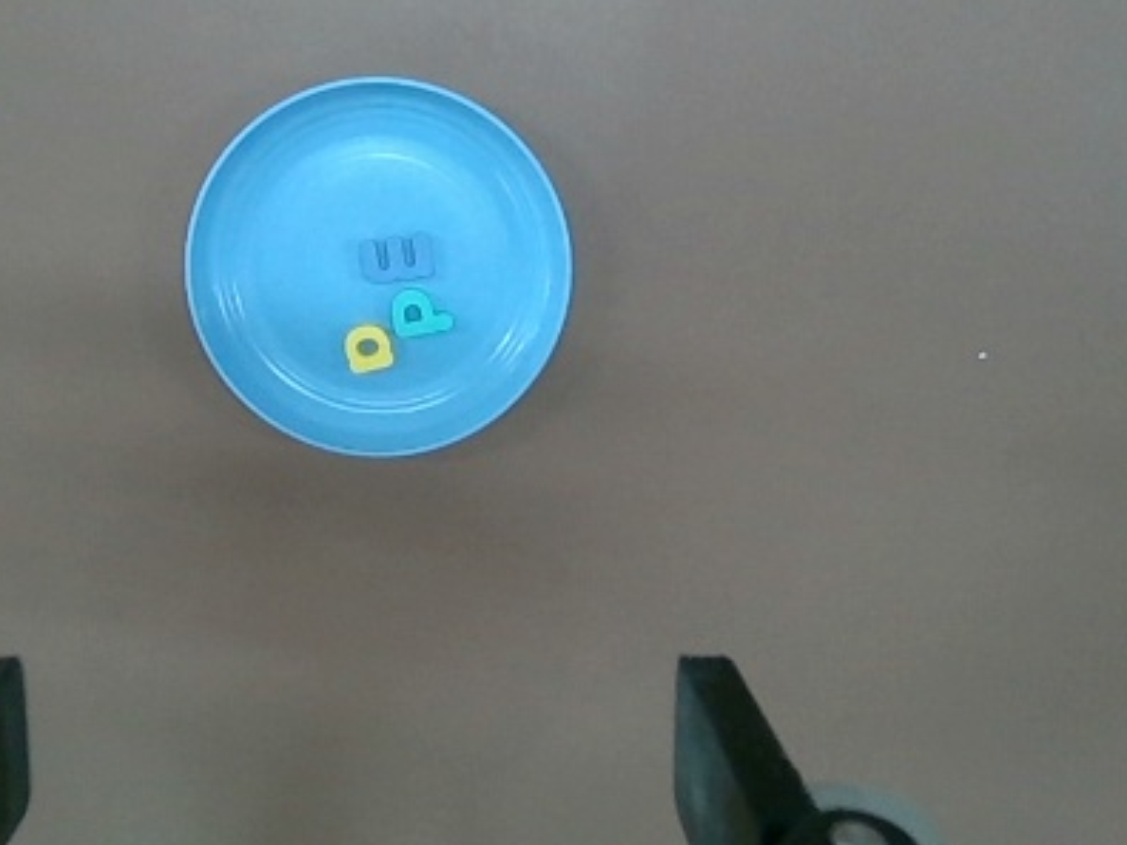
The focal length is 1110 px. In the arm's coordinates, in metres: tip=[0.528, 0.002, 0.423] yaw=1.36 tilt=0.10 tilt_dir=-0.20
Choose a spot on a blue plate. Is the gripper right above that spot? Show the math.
Blue plate: at (379, 251)
Going straight down, the gripper lands at: (404, 227)
Error right in the image ≈ -0.013 m
Error up in the image ≈ -0.012 m
Image right, in the arm's axes = (cos(yaw), sin(yaw)) = (cos(1.36), sin(1.36)) = (0.209, 0.978)
Image up, in the arm's axes = (-sin(yaw), cos(yaw)) = (-0.978, 0.209)
Move = error right · image right + error up · image up = -0.013 · (0.209, 0.978) + (-0.012) · (-0.978, 0.209) = (0.009, -0.015) m
Goal = tip + move = (0.528, 0.002) + (0.009, -0.015) = (0.537, -0.013) m
Distance to move = √(0.009² + (-0.015)²) = 0.017 m
Lined up (within 0.02 m)? 0.017 < 0.02, so yes
